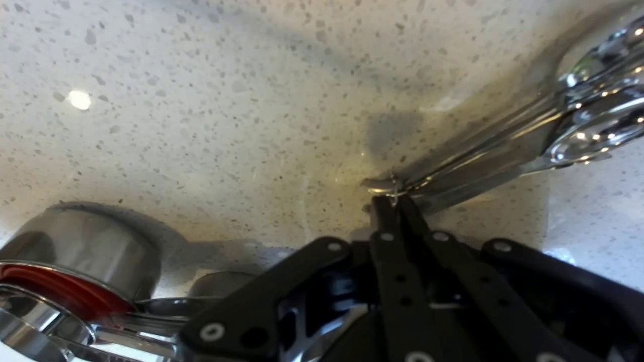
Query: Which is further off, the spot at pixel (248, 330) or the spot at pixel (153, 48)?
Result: It's the spot at pixel (153, 48).
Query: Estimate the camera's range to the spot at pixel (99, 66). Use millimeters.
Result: Approximately 158mm.
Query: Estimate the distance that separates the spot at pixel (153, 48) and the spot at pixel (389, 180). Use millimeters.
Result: The distance is about 123mm.
